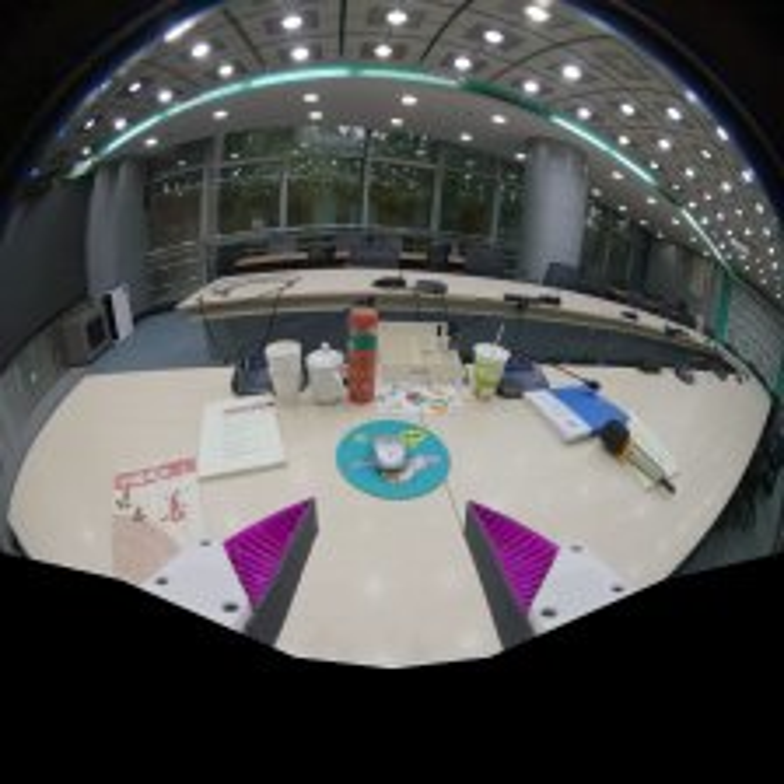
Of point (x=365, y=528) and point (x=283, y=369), point (x=283, y=369) is higher.
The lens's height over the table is forty-one centimetres.
